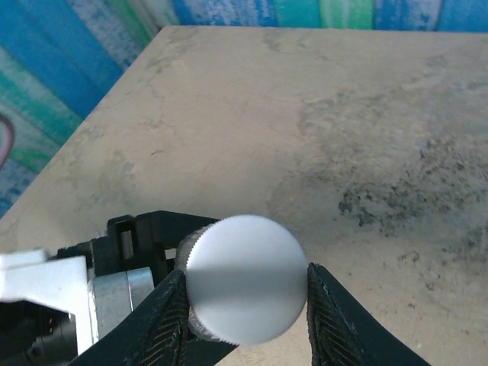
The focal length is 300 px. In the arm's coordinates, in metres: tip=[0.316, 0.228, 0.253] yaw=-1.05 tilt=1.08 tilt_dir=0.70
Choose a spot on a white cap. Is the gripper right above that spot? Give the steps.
White cap: at (242, 277)
Spot straight below the gripper: (248, 283)
Offset right in the image: about 0.000 m
Offset up in the image: about 0.000 m
Image right, in the arm's axes = (cos(yaw), sin(yaw)) = (cos(-1.05), sin(-1.05)) = (0.498, -0.867)
Image up, in the arm's axes = (-sin(yaw), cos(yaw)) = (0.867, 0.498)
Move = offset right * image right + offset up * image up = 0.000 * (0.498, -0.867) + 0.000 * (0.867, 0.498) = (0.000, 0.000) m
New position = tip + move = (0.316, 0.228) + (0.000, 0.000) = (0.316, 0.228) m
Length of the move = sqrt(0.000^2 + 0.000^2) = 0.000 m
Lined up (within 0.02 m)? 0.000 < 0.02, so yes
